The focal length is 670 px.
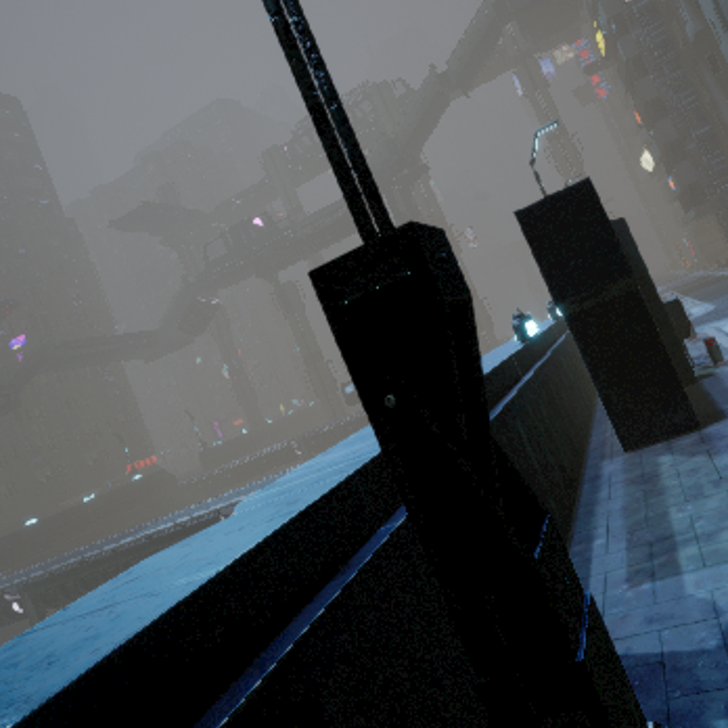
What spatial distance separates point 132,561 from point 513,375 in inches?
1022

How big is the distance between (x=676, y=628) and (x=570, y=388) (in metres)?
7.75

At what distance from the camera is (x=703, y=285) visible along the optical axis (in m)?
37.9

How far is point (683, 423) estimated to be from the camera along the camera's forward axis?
373 inches

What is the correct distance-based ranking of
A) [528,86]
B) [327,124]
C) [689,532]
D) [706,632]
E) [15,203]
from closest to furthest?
[327,124]
[706,632]
[689,532]
[528,86]
[15,203]

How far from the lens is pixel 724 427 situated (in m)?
9.08

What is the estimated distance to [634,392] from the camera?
9.64m

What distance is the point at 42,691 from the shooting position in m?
1.99

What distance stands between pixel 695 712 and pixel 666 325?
32.0 ft

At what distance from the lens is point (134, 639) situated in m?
2.20

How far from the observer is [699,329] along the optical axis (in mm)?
20098

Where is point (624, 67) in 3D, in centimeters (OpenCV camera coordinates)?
(1789, -2042, 4427)

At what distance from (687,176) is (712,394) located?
35.9 meters

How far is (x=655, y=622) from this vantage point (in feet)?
16.6

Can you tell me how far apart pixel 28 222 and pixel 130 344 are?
70.5 feet

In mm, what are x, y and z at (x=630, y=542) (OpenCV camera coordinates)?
(2624, 1723, 6655)

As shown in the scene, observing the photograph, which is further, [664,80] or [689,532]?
[664,80]

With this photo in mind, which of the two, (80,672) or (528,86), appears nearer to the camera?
(80,672)

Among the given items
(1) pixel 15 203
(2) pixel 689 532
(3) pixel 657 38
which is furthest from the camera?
(1) pixel 15 203

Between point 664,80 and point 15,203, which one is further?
point 15,203

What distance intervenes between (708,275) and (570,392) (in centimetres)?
4078

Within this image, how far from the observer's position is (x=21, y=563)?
47811 mm

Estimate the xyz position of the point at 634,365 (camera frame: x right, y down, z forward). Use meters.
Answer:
(3.91, -0.02, 9.58)
